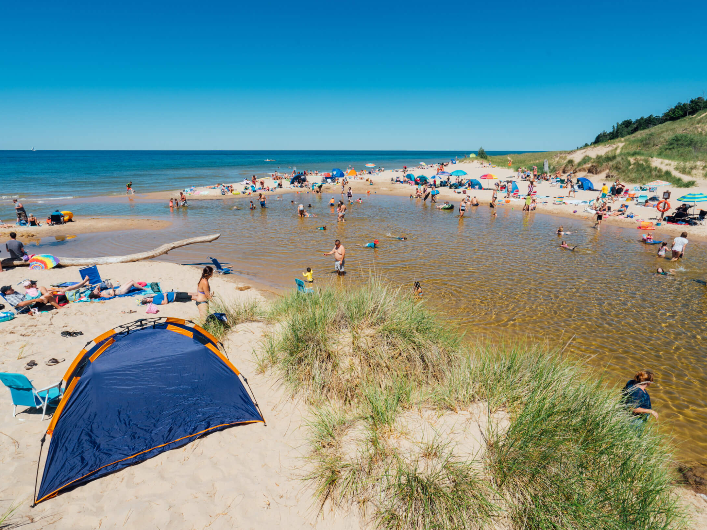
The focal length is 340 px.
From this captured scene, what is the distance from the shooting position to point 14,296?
915cm

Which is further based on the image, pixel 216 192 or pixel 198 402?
pixel 216 192

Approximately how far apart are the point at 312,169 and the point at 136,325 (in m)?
75.2

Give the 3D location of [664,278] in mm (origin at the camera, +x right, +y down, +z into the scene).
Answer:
(12329, 509, 14196)

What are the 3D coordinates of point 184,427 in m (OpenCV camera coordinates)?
(-2.49, 2.38, 4.94)

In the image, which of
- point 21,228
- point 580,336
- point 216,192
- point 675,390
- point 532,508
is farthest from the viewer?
point 216,192

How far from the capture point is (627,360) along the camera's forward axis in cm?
832

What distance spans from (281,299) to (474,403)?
5282mm

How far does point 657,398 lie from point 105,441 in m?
9.73

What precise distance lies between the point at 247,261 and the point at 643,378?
13.7 meters

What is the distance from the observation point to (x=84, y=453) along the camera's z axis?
435 cm

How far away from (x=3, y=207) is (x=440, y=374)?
126ft

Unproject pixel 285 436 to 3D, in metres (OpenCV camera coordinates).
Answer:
(-1.04, 2.59, 5.18)

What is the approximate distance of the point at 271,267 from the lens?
1461cm

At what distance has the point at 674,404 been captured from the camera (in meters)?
6.95

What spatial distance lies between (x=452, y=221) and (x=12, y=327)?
24202 mm

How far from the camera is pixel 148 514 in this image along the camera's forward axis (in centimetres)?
391

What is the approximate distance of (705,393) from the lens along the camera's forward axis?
24.0ft

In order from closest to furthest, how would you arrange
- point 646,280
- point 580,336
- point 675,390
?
point 675,390 < point 580,336 < point 646,280

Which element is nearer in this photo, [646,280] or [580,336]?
[580,336]

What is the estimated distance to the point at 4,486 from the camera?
404cm

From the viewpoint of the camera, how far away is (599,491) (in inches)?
150

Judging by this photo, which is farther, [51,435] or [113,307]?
[113,307]
